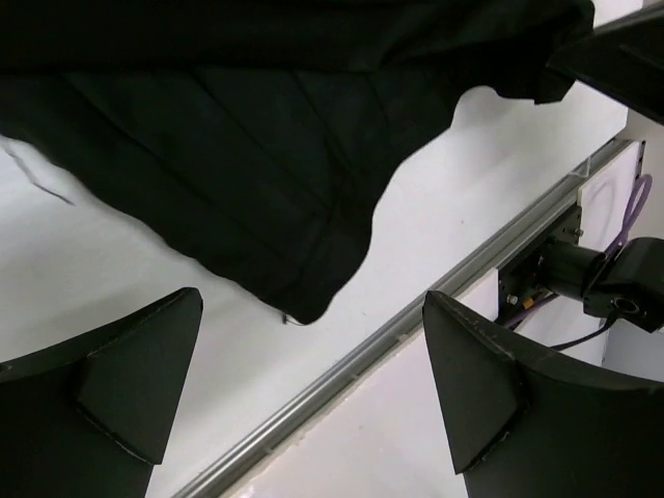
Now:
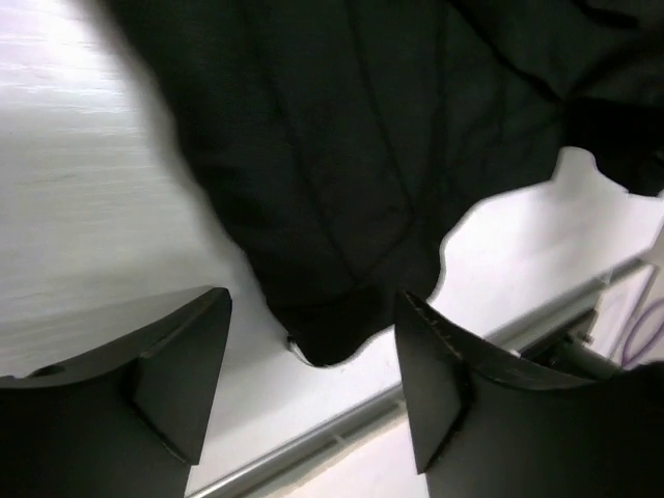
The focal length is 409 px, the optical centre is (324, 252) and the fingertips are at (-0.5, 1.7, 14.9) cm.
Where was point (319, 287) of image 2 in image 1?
[276, 282]
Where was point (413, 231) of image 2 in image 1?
[334, 222]
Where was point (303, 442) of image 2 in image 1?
[324, 386]
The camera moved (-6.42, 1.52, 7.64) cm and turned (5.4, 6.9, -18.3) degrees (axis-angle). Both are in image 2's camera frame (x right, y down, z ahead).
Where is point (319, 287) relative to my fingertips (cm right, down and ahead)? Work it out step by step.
Match in image 1: (276, 282)
Lens distortion: small
Without the rotation = (276, 282) rotated by (-5.4, -6.9, 18.3) degrees = (212, 296)
Disparity in x = 212 − 319 = -107 px
Pixels from centre = 212 − 324 = -112 px
Depth = (focal length × move right − pixels from centre × move ahead) ÷ disparity = (409 × (-6.42) − (-112) × 7.64) ÷ (-107) = (-2625.78 − (-855.68)) ÷ (-107) = -1770.1 ÷ (-107) = 16.5 cm
Right of the camera = (x − centre x) × depth ÷ focal length = (319 − 324) × 16.5 ÷ 409 = -0.2 cm
Down from the camera = (y − centre y) × depth ÷ focal length = (287 − 252) × 16.5 ÷ 409 = 1.4 cm
Offset = (right, down, depth) − fingertips = (-0.2, 1.4, 16.5) − (-0.5, 1.7, 14.9) = (0.3, -0.3, 1.6) cm
Between the fingers? maybe
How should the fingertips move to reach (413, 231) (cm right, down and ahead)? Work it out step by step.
Match in image 1: (334, 222)
Lens distortion: small
Without the rotation = (334, 222) rotated by (-5.4, -6.9, 18.3) degrees = (288, 257)
Disparity in x = 288 − 413 = -125 px
Pixels from centre = 288 − 324 = -36 px
Depth = (focal length × move right − pixels from centre × move ahead) ÷ disparity = (409 × (-6.42) − (-36) × 7.64) ÷ (-125) = (-2625.78 − (-275.04)) ÷ (-125) = -2350.74 ÷ (-125) = 18.8 cm
Right of the camera = (x − centre x) × depth ÷ focal length = (413 − 324) × 18.8 ÷ 409 = 4.1 cm
Down from the camera = (y − centre y) × depth ÷ focal length = (231 − 252) × 18.8 ÷ 409 = -1.0 cm
Offset = (right, down, depth) − fingertips = (4.1, -1.0, 18.8) − (-0.5, 1.7, 14.9) = (4.6, -2.7, 3.9) cm
Between the fingers? no
